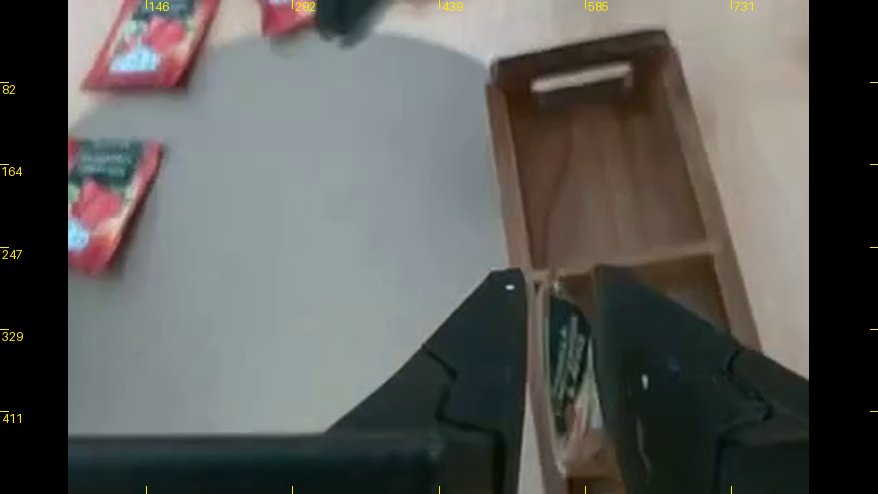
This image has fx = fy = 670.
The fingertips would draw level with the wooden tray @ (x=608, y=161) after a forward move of 18.8 cm.
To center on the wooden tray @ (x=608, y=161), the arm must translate right.
